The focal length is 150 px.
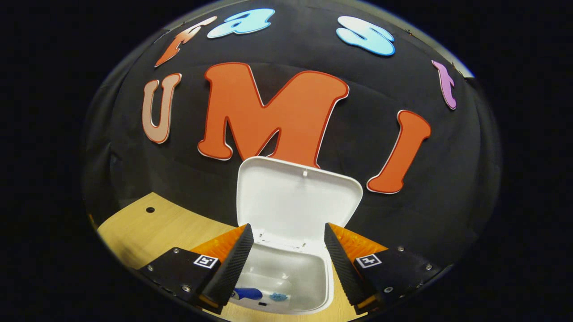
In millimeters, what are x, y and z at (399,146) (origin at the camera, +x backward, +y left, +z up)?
(-285, -287, 57)

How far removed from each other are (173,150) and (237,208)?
1.129 feet

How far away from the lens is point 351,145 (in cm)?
29.7

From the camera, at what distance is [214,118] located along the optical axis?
0.944 ft

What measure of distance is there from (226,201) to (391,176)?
20.02 inches

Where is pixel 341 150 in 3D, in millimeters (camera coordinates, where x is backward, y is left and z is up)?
(-304, -121, 38)

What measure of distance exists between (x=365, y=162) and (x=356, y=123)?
0.111 meters

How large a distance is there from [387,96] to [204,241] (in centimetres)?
75.6

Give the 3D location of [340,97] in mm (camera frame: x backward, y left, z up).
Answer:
(-250, -109, 159)

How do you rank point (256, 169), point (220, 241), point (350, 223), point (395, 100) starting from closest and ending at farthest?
1. point (220, 241)
2. point (256, 169)
3. point (395, 100)
4. point (350, 223)

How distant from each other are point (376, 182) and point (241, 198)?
0.340 metres

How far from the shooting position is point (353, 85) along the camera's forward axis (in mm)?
238

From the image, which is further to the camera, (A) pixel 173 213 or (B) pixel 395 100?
(A) pixel 173 213

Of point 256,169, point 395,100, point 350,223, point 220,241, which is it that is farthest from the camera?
point 350,223

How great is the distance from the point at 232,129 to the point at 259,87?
4.81 inches

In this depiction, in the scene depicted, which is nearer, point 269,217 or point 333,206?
point 333,206

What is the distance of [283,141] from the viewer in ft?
0.980

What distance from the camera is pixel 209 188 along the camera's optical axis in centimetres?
40.2

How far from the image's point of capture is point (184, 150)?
0.344 metres

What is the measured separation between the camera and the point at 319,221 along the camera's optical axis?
0.196 m

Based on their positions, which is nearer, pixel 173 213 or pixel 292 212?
pixel 292 212

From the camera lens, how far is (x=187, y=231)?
402 mm

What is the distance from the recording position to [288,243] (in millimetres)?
228
